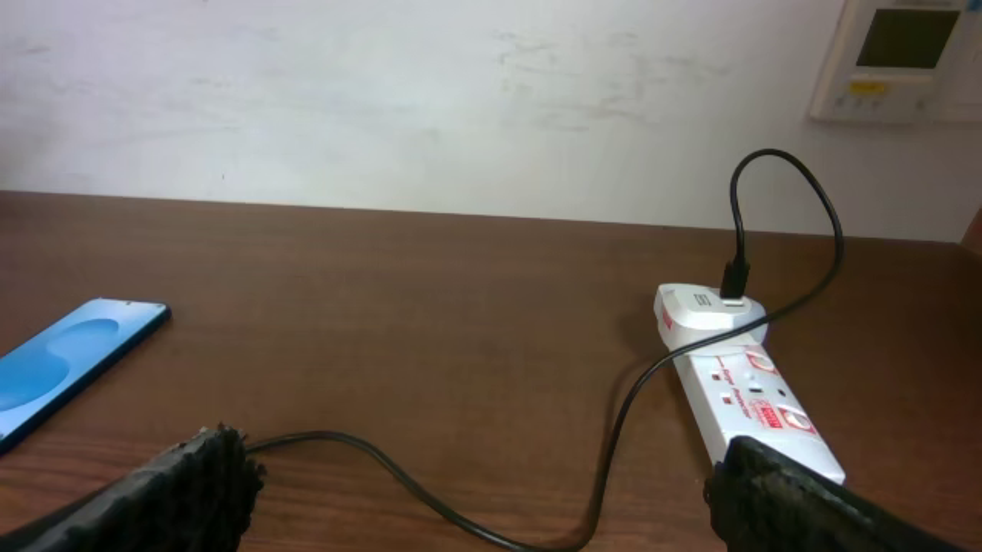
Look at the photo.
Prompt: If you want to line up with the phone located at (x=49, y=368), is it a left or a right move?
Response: left

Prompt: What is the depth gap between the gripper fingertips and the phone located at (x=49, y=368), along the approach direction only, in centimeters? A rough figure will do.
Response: 21

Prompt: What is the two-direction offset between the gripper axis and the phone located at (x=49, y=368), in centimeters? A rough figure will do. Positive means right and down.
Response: (-31, 13)

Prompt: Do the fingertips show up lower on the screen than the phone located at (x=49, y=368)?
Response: yes

